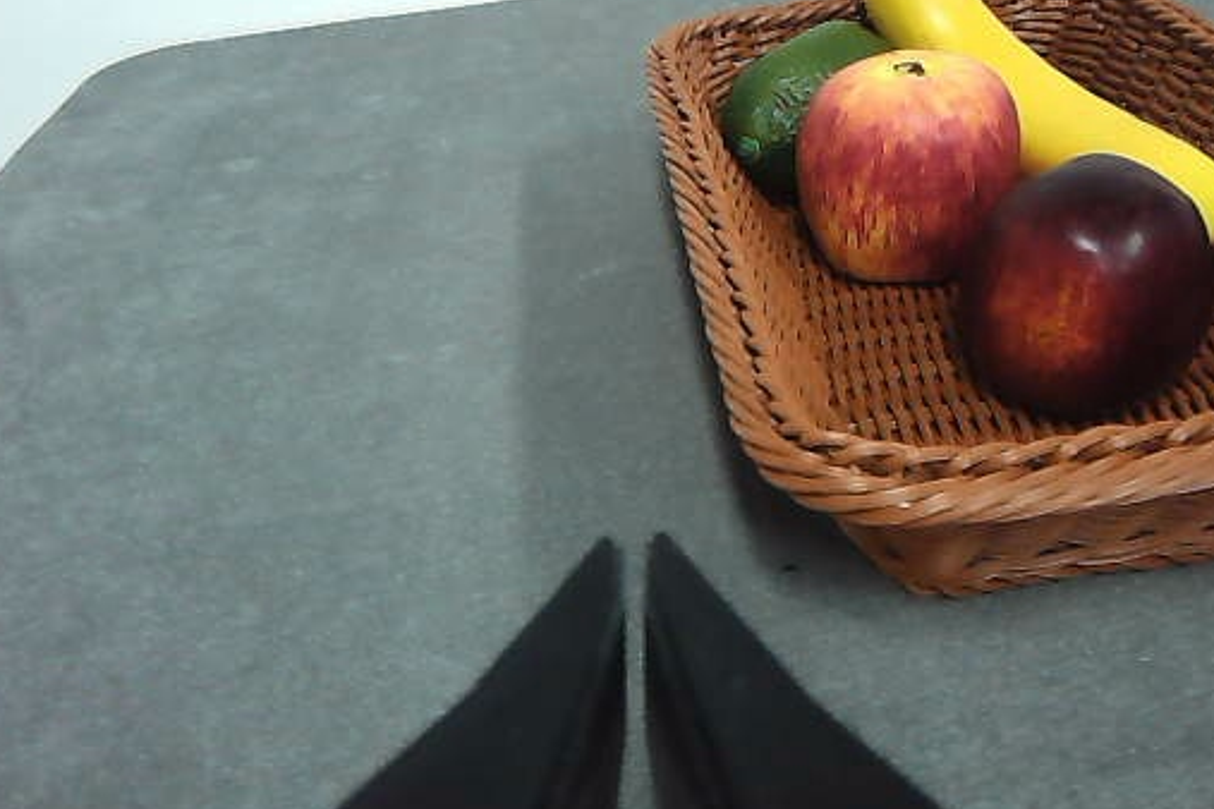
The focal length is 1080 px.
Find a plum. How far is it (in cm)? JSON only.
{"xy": [1085, 283], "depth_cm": 26.5}
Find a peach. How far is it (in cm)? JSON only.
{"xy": [906, 163], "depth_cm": 32.1}
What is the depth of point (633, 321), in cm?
37.6
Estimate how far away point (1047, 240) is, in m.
0.270
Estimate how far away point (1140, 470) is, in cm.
20.7
